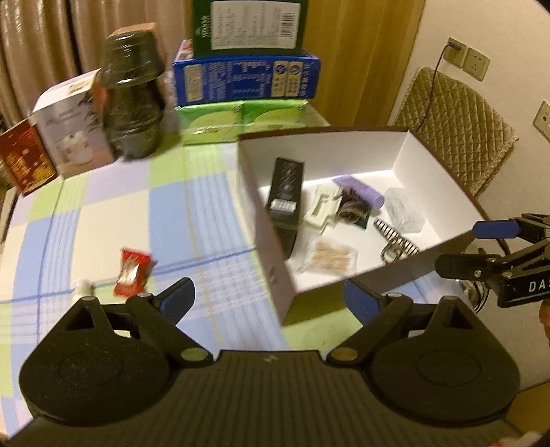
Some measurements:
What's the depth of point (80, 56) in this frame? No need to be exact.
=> 33 in
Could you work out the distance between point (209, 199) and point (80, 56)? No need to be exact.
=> 49 in
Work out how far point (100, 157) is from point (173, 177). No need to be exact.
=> 7 in
